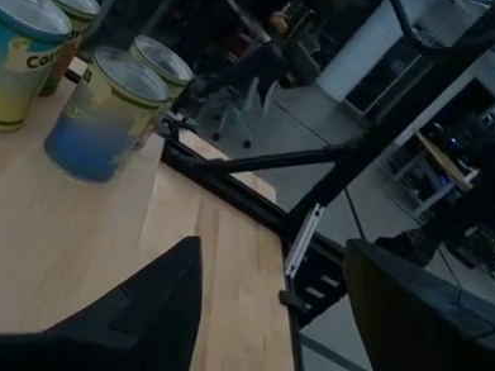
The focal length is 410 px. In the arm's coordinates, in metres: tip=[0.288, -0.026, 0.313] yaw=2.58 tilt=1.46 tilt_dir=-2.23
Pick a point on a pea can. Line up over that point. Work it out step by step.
Pea can: pixel (119, 96)
Spot straight below the gripper: below the picture
Error right in the picture ≈ -0.071 m
Error up in the picture ≈ 0.226 m
Picture right, in the arm's axes = (cos(yaw), sin(yaw)) = (cos(2.58), sin(2.58)) = (-0.846, 0.533)
Picture up, in the arm's axes = (-sin(yaw), cos(yaw)) = (-0.533, -0.846)
Move = error right × picture right + error up × picture up = -0.071 × (-0.846, 0.533) + 0.226 × (-0.533, -0.846) = (-0.060, -0.229) m
Target = tip + move = (0.288, -0.026) + (-0.060, -0.229) = (0.228, -0.255) m
Distance to move = √((-0.060)² + (-0.229)²) = 0.237 m
Already lined up (within 0.02 m)? 0.237 ≥ 0.02, so no
